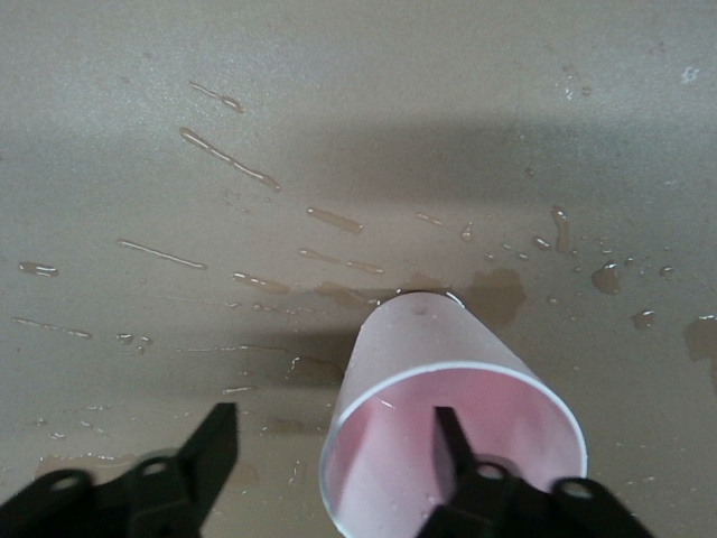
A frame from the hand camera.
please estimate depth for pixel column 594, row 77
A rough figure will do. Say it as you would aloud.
Seven inches

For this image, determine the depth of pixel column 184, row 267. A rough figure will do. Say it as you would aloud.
Eight inches

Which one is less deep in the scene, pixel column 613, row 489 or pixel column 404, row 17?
Pixel column 404, row 17

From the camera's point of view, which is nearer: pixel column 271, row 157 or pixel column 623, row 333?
Pixel column 271, row 157

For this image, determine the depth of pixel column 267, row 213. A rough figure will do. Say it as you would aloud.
Seven inches

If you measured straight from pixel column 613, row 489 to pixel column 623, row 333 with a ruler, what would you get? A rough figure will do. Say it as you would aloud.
Four inches

